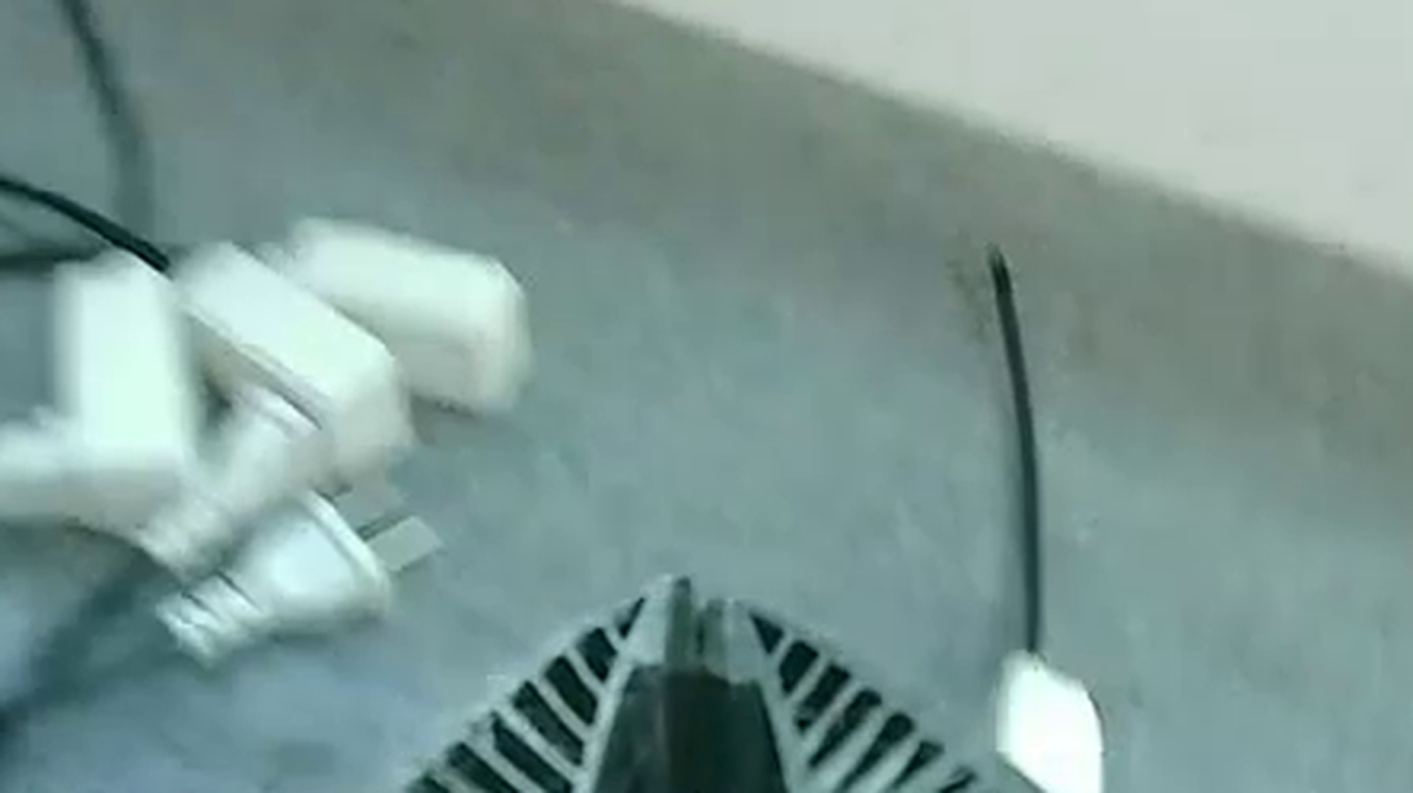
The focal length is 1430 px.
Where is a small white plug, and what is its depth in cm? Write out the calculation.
Location: (307, 574)
Edge pixels: (279, 515), (312, 631)
Apparent size = √((312 - 279)² + (631 - 515)²) = 121 px
Physical size ≈ 2.4 cm
Depth = focal length · physical size / apparent size = 1430 · 2.4 / 121 = 28.4 cm
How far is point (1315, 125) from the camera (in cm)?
42.4
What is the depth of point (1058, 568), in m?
0.339
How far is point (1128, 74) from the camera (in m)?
0.427
